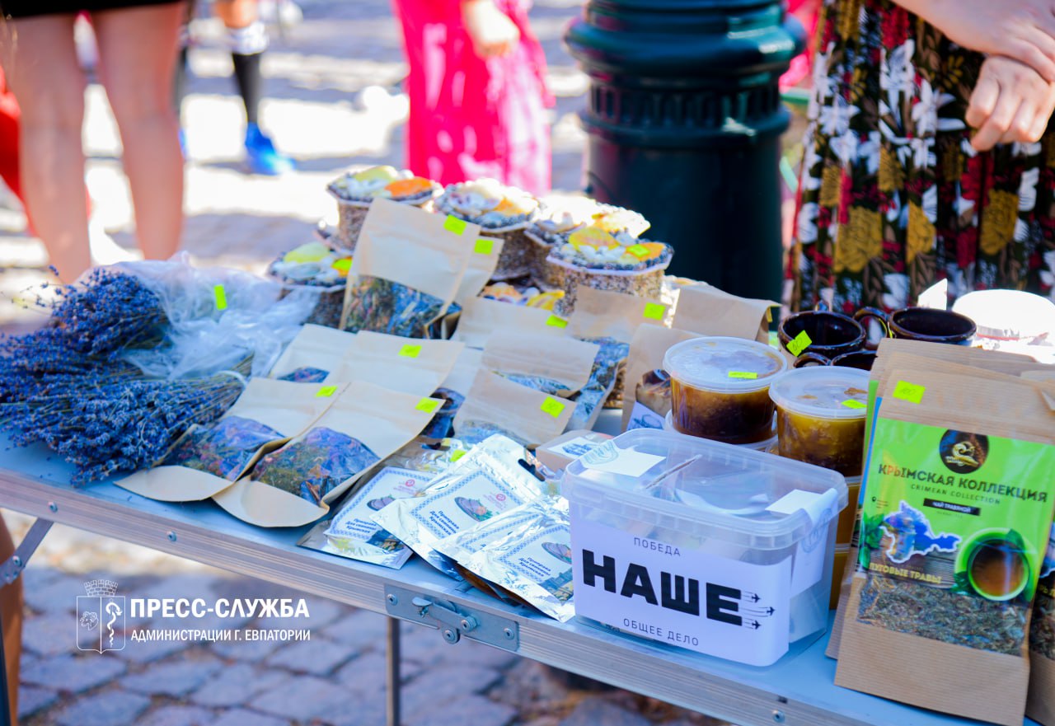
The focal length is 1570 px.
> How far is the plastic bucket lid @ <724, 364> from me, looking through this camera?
1456 millimetres
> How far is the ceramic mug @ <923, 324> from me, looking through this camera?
1452 millimetres
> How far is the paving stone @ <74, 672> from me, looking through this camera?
2184 millimetres
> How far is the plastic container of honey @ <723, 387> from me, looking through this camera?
1405 millimetres
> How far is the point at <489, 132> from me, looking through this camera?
2895 millimetres
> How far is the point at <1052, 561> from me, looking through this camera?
1224 millimetres
